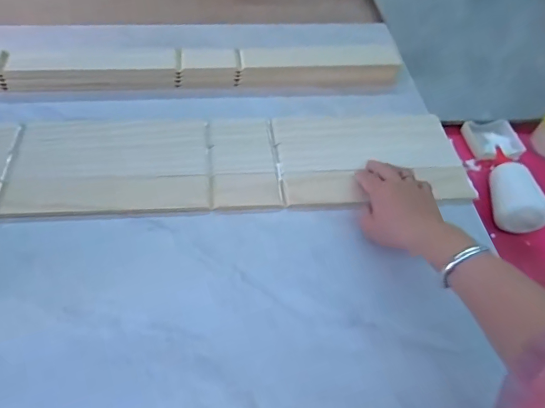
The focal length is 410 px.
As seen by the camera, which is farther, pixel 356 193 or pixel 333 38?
pixel 333 38

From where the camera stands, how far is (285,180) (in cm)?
58.1

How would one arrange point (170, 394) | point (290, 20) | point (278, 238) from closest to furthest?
point (170, 394) < point (278, 238) < point (290, 20)

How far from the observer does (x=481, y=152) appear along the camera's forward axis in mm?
682

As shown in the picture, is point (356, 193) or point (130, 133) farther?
point (130, 133)

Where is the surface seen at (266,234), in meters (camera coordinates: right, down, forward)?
(-0.009, 0.039, 0.523)

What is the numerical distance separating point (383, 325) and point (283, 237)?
0.156m

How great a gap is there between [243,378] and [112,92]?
0.503 m

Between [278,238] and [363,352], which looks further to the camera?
[278,238]

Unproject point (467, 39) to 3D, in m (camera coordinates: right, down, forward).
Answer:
(0.394, -0.335, 0.856)

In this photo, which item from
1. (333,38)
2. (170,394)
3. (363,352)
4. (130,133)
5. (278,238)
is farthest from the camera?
(333,38)

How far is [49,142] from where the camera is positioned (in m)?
0.586

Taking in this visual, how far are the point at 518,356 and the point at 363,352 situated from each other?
157 millimetres

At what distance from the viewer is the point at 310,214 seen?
1.774ft

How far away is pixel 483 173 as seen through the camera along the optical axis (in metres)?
0.644

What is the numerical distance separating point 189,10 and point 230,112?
0.461 meters

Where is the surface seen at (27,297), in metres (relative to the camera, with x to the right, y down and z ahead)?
(-0.282, 0.108, 0.448)

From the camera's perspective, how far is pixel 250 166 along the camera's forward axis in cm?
58.9

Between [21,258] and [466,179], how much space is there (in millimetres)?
611

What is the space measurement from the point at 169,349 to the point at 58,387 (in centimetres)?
11.6

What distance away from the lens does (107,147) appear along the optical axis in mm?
596

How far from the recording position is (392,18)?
994 mm

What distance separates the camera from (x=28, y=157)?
1.850 feet
